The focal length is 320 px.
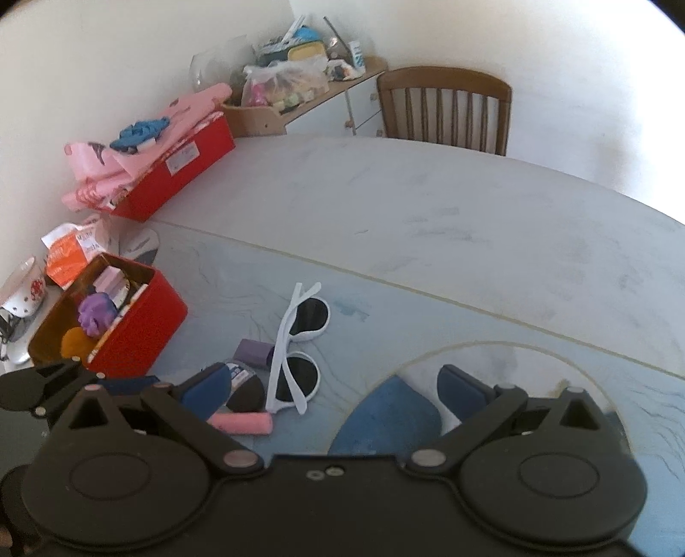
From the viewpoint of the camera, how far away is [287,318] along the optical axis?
0.27 metres

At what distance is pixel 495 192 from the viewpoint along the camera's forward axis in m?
0.36

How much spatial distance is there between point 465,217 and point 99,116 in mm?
805

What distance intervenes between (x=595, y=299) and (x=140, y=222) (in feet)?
2.32

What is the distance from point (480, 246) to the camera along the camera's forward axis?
306 millimetres

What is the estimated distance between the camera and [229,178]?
539 millimetres

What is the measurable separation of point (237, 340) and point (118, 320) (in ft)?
0.43

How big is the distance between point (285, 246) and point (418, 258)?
15.4 cm

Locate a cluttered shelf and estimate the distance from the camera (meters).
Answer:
(299, 86), 0.667 meters

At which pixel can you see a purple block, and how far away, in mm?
(256, 351), 261 mm

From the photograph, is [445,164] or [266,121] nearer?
[445,164]

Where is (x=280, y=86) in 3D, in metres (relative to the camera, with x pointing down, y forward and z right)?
(-0.495, 0.647, -0.132)

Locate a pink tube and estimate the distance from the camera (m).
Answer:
(241, 423), 0.220 m

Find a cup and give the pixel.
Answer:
[23,287]

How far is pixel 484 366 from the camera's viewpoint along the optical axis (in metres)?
0.23

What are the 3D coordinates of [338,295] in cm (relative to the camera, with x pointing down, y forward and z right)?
(0.3, 30.3, 0.3)

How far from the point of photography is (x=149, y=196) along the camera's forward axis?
0.51 metres

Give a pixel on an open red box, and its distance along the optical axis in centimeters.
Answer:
[145,325], 27.7 centimeters

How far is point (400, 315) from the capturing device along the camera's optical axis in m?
0.27

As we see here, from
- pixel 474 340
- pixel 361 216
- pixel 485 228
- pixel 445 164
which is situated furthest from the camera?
pixel 445 164

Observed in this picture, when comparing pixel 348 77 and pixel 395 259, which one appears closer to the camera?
pixel 395 259

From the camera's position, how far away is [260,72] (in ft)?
1.97
